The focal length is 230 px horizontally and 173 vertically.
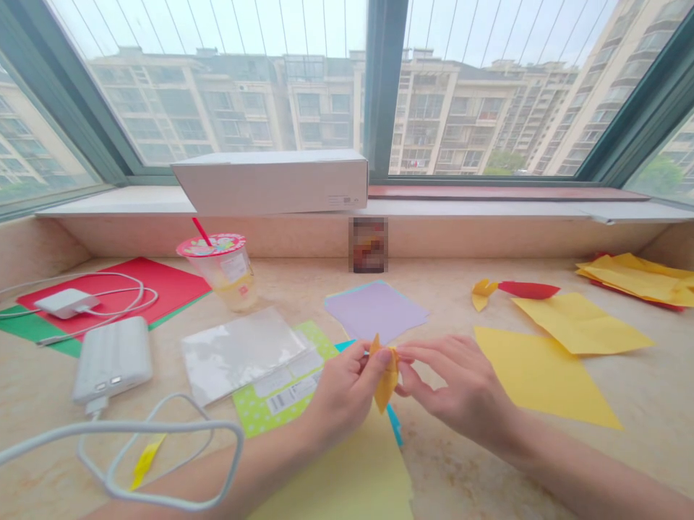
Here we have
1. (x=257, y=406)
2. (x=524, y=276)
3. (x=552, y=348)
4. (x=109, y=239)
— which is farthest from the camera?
(x=109, y=239)

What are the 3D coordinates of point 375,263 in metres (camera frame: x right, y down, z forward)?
(0.068, 0.010, 0.534)

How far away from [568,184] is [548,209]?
1.058ft

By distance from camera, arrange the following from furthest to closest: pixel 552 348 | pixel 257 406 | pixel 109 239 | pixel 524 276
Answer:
pixel 109 239
pixel 524 276
pixel 552 348
pixel 257 406

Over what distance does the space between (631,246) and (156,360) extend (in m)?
1.114

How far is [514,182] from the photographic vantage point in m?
0.711

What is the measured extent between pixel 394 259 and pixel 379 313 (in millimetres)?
244

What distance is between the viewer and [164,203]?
1.955 ft

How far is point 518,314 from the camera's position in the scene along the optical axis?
41.0cm

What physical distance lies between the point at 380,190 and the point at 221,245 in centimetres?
54.0

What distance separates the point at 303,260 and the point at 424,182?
1.670 feet

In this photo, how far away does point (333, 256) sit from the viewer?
62.7 cm

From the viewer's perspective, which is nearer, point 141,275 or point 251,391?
point 251,391

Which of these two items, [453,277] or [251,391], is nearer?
[251,391]

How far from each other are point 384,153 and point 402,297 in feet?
1.752

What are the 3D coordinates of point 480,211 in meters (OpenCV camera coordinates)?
(0.334, -0.160, 0.546)

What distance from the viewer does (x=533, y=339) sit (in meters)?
0.361

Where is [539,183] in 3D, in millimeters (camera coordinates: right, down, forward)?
(632, -332, 706)

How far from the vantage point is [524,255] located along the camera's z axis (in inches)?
24.17

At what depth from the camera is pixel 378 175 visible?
0.691 metres

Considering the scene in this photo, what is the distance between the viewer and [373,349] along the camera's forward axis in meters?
0.265

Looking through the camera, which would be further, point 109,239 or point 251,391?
point 109,239

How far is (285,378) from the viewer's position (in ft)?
1.057
